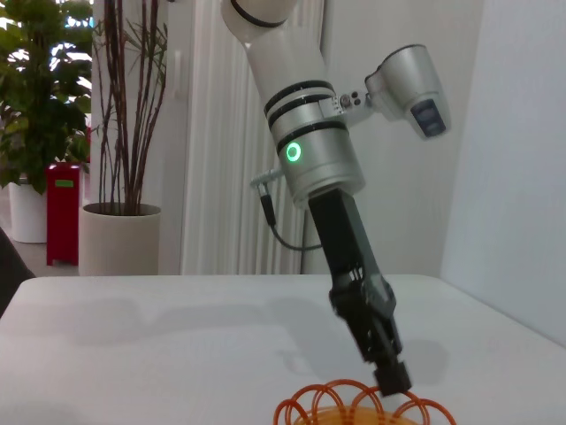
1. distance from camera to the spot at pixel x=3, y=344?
roughly 50 centimetres
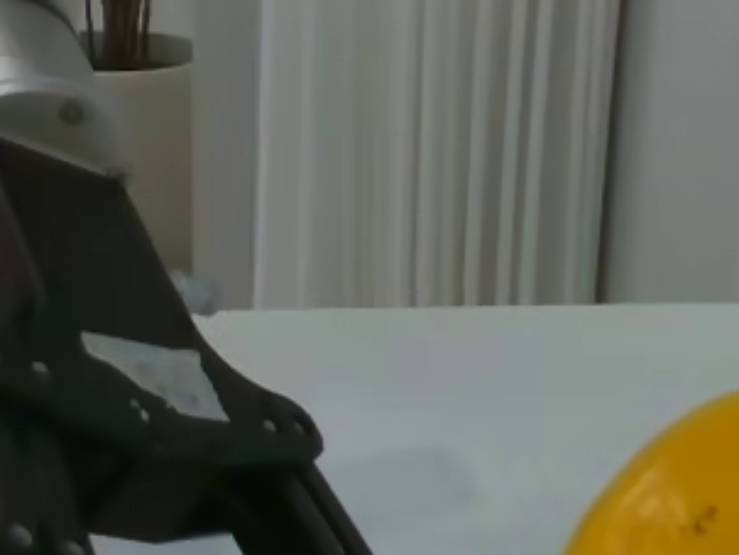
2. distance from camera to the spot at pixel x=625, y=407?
roughly 59 centimetres
